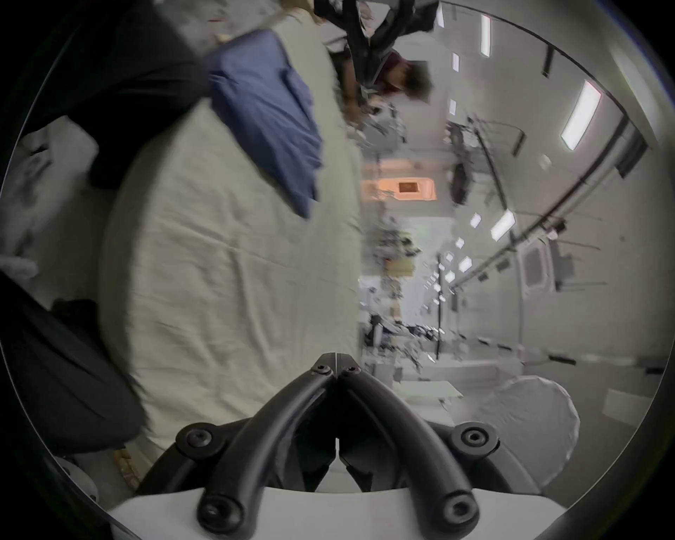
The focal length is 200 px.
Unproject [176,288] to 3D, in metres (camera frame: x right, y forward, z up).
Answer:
(-0.196, 0.190, -0.022)

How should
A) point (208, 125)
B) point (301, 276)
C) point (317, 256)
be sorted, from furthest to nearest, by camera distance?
point (317, 256)
point (301, 276)
point (208, 125)

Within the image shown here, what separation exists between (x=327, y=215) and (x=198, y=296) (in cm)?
47.5

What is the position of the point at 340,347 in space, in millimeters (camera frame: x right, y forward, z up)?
(14, 906, -368)

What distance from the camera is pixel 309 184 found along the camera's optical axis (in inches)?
18.22

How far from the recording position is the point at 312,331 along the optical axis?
0.58 meters

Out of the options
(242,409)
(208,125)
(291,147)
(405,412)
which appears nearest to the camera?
(405,412)

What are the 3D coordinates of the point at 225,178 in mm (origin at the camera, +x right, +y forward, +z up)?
(-166, 246, 136)

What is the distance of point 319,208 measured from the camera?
1.834 ft

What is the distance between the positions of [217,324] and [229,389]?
12.4cm

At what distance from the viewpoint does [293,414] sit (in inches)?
2.44

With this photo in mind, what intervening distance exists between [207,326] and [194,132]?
274mm

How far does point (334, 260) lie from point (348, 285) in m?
0.27

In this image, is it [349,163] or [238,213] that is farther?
[349,163]

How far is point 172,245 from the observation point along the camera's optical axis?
182mm

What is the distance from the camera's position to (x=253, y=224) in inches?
12.53

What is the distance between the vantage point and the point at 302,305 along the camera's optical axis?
0.52 meters

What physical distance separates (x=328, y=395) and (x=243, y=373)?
30.6cm

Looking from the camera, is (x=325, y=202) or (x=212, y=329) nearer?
(x=212, y=329)

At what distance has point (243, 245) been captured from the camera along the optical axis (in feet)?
0.99

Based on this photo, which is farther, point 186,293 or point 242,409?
point 242,409

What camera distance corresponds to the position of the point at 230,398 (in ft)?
0.88

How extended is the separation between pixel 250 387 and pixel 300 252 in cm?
32.5
